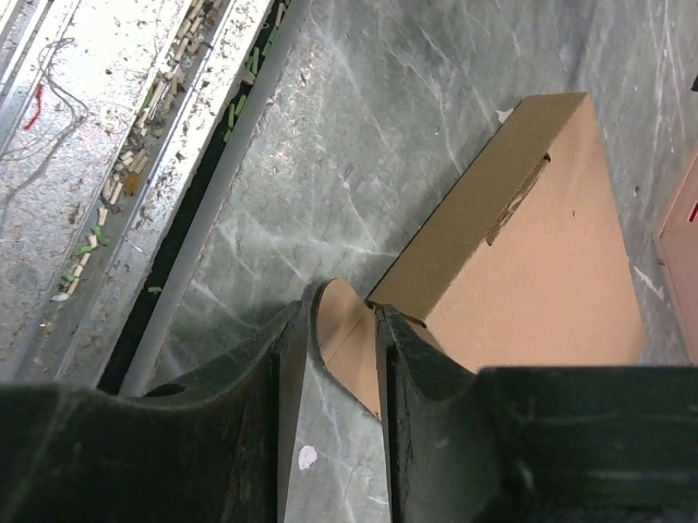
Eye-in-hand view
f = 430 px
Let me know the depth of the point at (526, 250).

approx. 17.6 cm

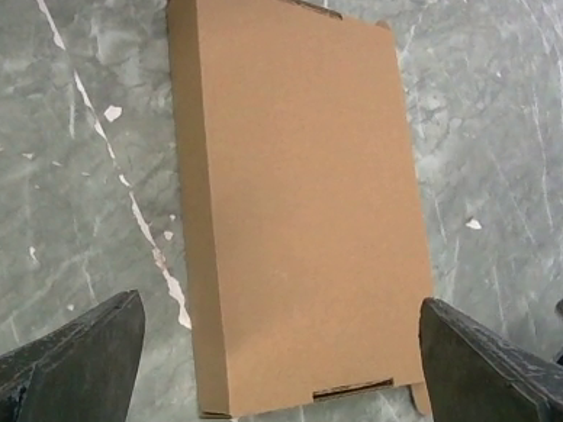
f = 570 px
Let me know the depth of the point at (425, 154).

approx. 38.3 cm

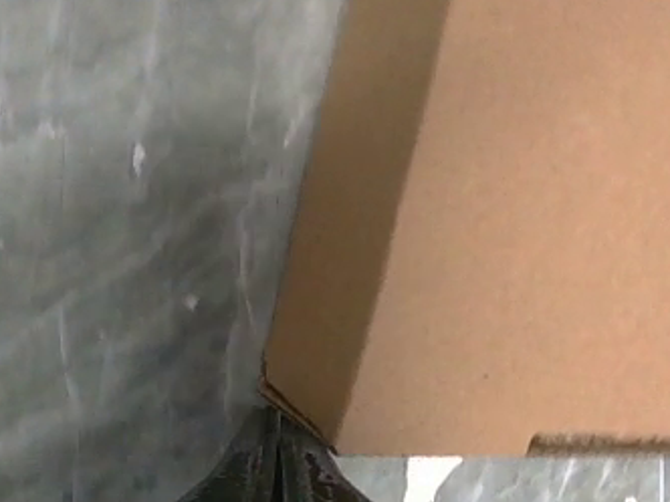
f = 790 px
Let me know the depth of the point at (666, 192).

approx. 14.3 cm

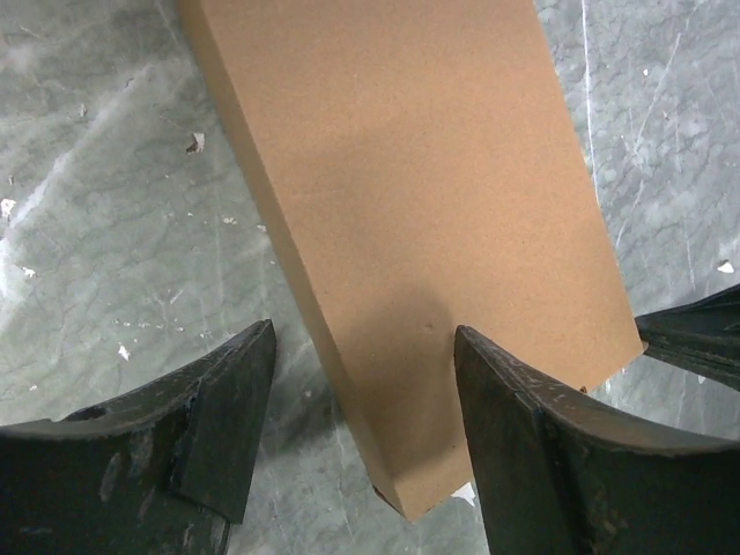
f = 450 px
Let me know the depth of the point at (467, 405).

approx. 13.3 cm

